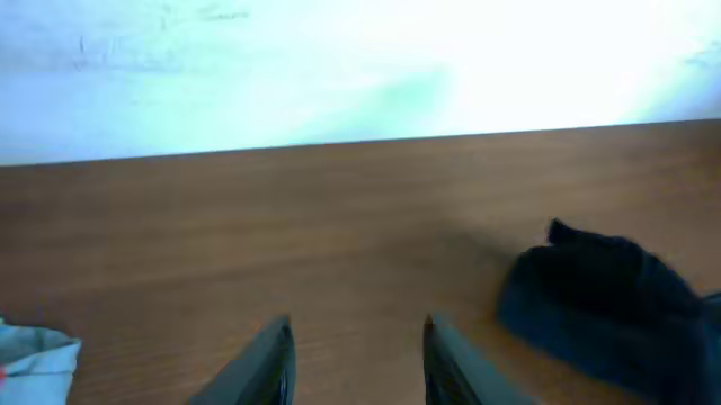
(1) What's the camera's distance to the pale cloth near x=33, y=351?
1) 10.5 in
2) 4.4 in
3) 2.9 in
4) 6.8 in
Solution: 1
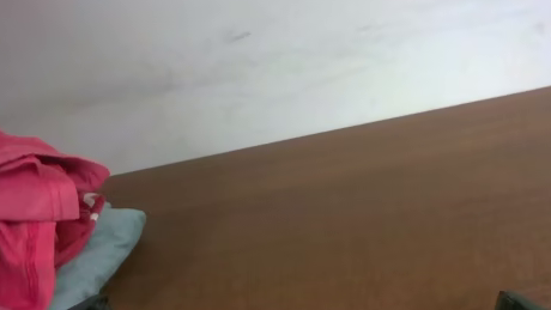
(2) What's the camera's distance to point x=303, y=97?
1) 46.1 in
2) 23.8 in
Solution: 2
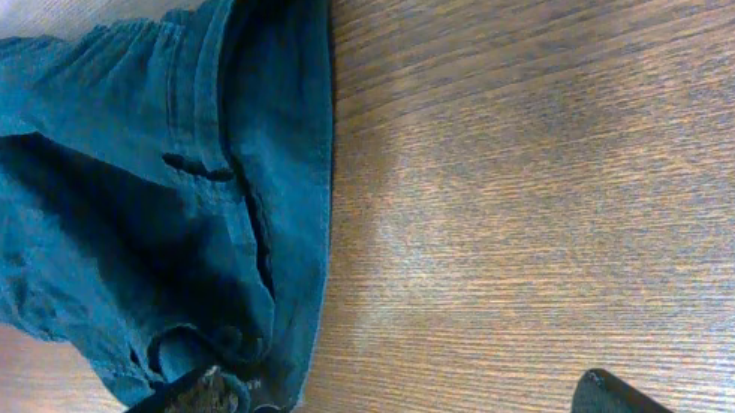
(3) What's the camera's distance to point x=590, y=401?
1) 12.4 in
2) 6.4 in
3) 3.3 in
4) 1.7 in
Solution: 3
